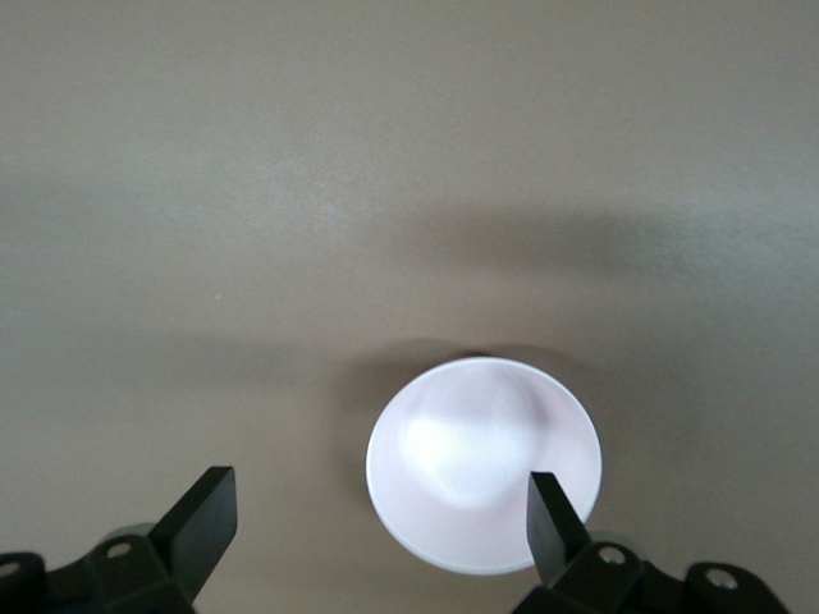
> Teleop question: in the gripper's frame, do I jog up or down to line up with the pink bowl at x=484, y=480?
To aim directly at the pink bowl at x=484, y=480, the end effector must shift, in its own frame, down.
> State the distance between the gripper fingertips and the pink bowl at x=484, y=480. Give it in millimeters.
Right now, the pink bowl at x=484, y=480 is 149 mm from the gripper tips.
